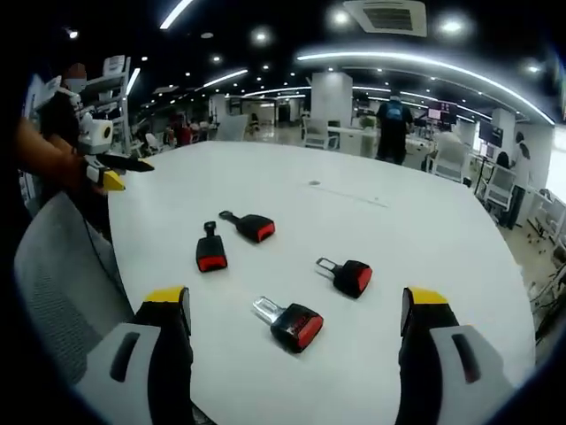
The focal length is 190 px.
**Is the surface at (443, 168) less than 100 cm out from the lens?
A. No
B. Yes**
A. No

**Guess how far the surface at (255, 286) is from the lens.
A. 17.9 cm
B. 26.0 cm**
B. 26.0 cm

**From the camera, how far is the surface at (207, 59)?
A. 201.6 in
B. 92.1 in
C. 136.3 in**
C. 136.3 in

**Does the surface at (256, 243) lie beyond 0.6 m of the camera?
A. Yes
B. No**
B. No

